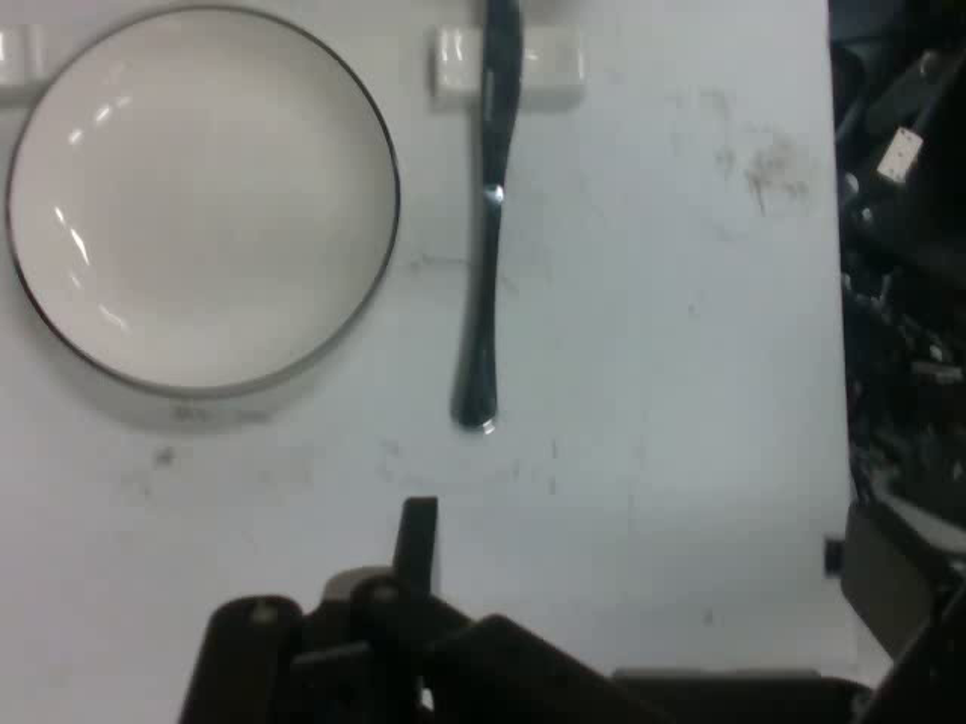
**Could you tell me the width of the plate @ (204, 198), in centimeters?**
About 18 centimeters across.

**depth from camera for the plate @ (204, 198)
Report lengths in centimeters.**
It's roughly 45 centimeters from the lens.

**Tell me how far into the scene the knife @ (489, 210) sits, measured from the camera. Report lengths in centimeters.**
Roughly 45 centimeters from the viewpoint.

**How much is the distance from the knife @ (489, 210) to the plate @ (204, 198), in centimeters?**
Roughly 14 centimeters in a straight line.

